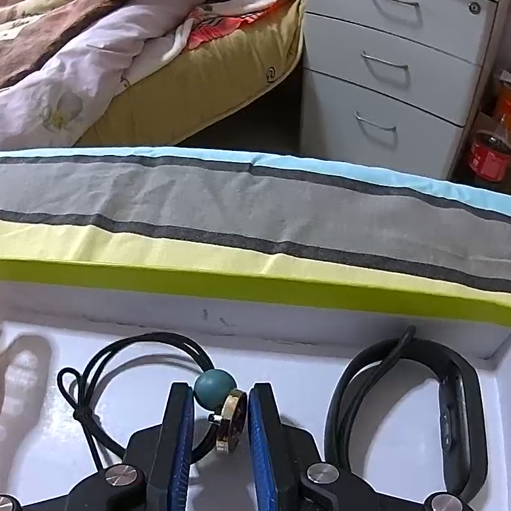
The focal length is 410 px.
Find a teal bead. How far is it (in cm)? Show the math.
Position in the image: (214, 383)
Endpoints: (200, 405), (224, 371)
Apparent span = √((224 - 200)² + (405 - 371)²) = 42 px
Physical span ≈ 1.3 cm
Depth = focal length · physical span / apparent span = 410 · 1.3 / 42 = 12.7 cm
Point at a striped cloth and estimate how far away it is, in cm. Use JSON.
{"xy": [167, 219], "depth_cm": 19.2}
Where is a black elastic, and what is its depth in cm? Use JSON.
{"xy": [79, 395], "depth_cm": 13.6}
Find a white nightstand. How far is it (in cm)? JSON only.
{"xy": [401, 35], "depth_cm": 59.6}
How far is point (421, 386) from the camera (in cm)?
13.2
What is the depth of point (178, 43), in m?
0.617
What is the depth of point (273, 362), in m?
0.141
